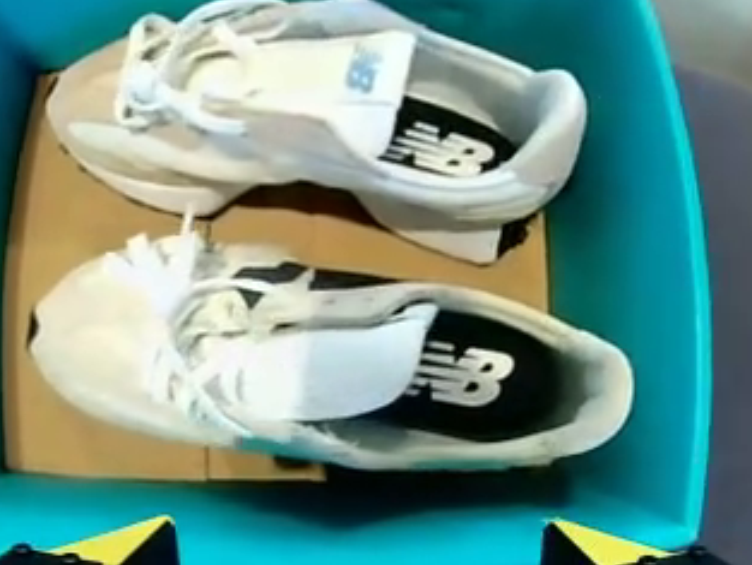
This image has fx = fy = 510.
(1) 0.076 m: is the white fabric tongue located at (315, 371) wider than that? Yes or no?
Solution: No
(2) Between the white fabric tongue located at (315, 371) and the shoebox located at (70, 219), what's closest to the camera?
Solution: The white fabric tongue
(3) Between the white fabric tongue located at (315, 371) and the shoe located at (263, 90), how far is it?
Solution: 0.127 m
